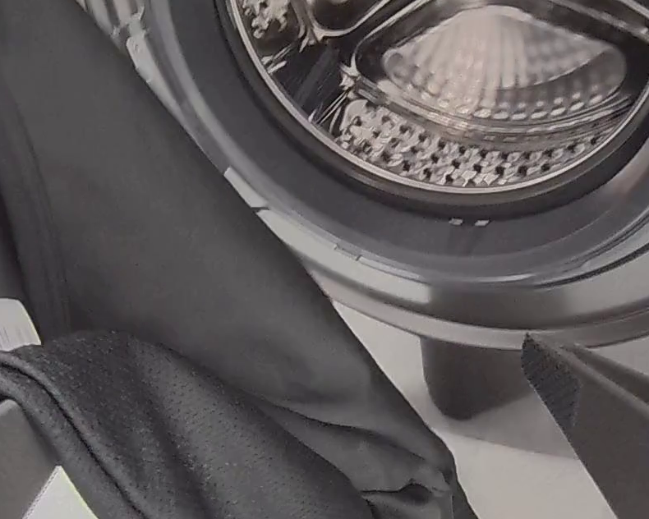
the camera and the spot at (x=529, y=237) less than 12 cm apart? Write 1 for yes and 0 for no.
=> 0
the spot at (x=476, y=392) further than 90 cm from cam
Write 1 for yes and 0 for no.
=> 0
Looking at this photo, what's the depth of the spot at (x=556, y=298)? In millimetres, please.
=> ~264 mm
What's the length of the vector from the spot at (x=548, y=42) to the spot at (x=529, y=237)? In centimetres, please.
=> ~28.8 cm
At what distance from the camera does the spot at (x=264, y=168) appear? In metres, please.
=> ~0.331 m
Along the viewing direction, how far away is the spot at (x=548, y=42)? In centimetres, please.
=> ~39.8 cm
